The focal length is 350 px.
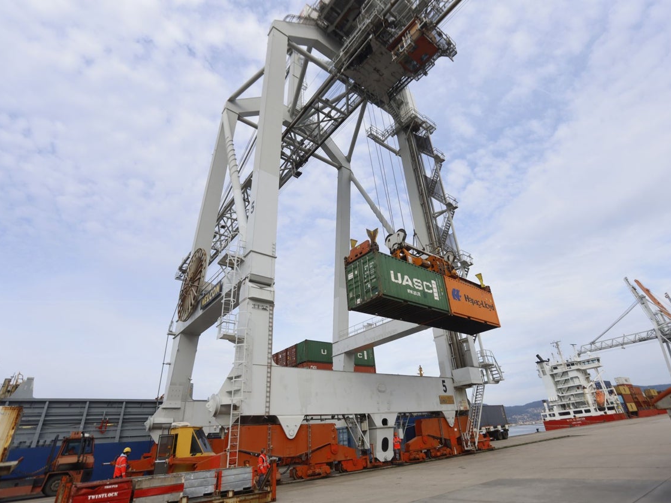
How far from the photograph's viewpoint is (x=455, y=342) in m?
22.4

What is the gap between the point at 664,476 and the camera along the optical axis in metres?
6.78

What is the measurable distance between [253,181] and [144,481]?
11798 millimetres

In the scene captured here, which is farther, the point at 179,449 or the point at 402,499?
the point at 179,449

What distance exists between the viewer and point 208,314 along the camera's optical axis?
18.2 m

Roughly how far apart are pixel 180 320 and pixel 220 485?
1407 centimetres

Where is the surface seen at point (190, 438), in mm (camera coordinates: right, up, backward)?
(-4751, -6127, -11511)

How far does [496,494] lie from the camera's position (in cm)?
696

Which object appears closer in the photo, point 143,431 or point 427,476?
point 427,476

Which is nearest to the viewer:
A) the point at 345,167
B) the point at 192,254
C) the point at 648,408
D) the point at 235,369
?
the point at 235,369

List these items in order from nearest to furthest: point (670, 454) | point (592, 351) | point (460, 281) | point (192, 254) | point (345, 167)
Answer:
1. point (670, 454)
2. point (460, 281)
3. point (192, 254)
4. point (345, 167)
5. point (592, 351)

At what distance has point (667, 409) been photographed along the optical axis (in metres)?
4.49

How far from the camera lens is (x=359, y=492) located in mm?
9158

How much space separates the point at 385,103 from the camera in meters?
24.5

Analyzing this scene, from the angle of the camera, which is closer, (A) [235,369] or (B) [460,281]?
(A) [235,369]

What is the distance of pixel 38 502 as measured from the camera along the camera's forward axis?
494 inches

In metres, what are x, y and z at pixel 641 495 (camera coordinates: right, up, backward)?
(4.92, -3.93, -5.59)

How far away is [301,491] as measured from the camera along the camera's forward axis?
1027 cm

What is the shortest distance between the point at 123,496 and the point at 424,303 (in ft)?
38.8

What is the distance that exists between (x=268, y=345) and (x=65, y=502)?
7.50m

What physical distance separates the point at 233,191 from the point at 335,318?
9.96 metres

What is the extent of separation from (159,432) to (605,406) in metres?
53.0

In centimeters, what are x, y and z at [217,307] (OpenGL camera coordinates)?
(-584, -277, -1738)
